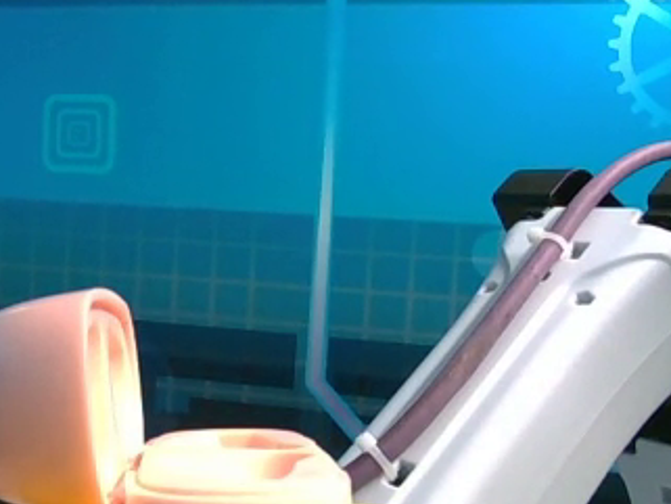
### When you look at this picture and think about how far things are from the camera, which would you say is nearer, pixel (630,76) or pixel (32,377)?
pixel (32,377)

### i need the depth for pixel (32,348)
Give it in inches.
2.9

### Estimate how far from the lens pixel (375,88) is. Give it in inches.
28.8

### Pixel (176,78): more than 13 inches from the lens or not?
Yes.

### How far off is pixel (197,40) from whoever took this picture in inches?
29.5

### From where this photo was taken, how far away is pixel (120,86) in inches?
29.9

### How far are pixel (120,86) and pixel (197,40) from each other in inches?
3.4

